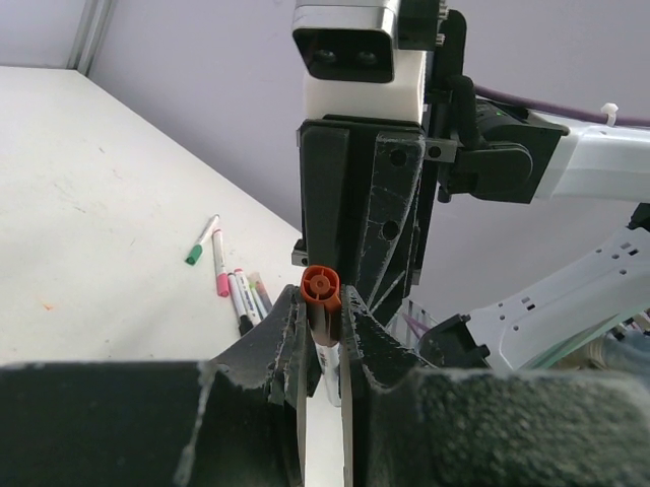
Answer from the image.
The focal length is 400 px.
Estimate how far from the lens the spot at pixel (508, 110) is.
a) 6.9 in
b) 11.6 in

b)

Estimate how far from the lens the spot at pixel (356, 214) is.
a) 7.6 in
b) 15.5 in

a)

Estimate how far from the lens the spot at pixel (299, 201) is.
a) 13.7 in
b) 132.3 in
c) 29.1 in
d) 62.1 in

c)

